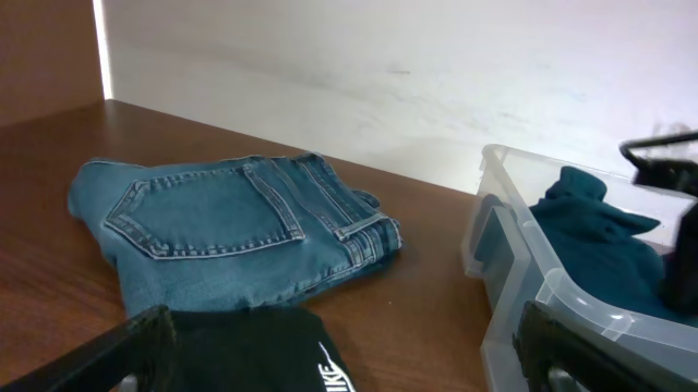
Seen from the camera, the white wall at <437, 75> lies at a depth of 551mm.
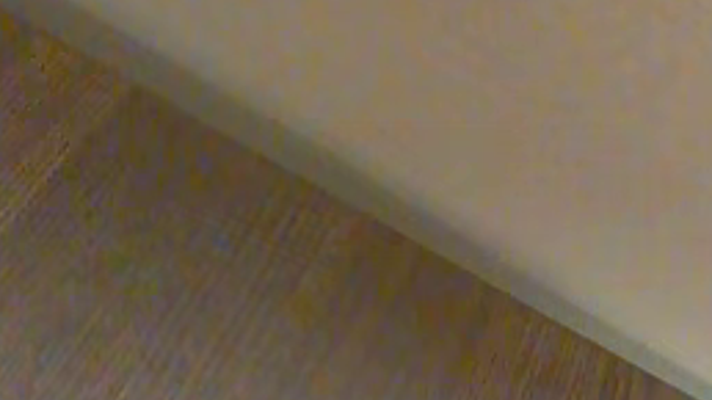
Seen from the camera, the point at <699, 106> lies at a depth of 318mm.
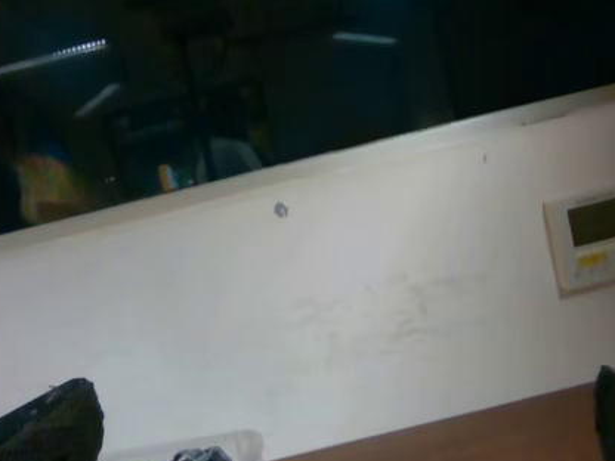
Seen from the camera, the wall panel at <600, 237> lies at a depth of 623mm.
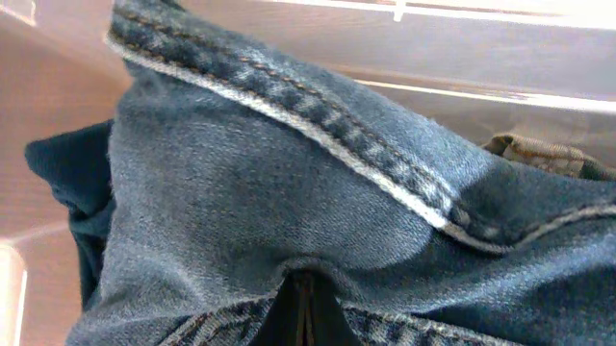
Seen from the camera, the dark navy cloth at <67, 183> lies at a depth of 138mm.
